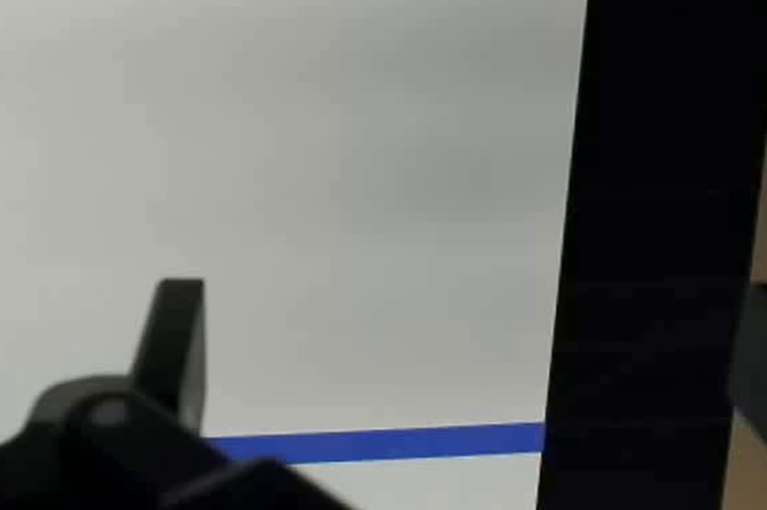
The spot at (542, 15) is 0 millimetres above the work surface.
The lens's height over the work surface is 492 millimetres.
